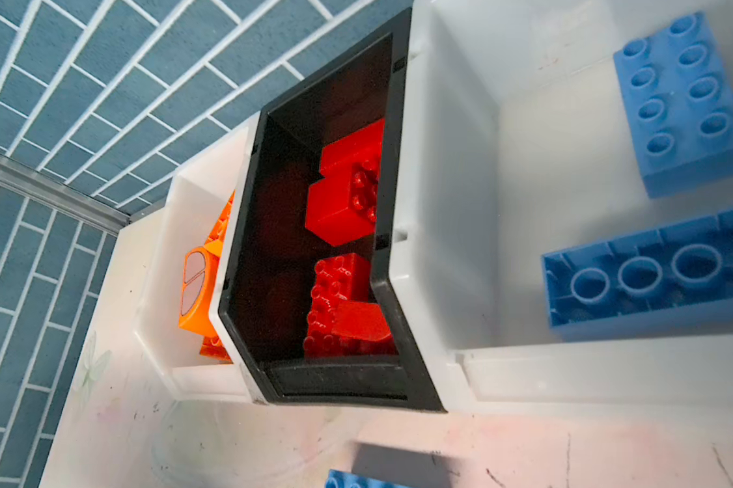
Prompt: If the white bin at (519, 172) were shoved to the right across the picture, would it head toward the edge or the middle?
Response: The edge

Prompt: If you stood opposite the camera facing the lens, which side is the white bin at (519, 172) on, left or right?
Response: Left

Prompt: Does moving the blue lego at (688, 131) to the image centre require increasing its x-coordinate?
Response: No

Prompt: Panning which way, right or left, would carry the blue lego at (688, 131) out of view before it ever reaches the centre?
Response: Left

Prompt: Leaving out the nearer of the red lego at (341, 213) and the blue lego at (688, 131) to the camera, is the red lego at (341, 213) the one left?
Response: Yes

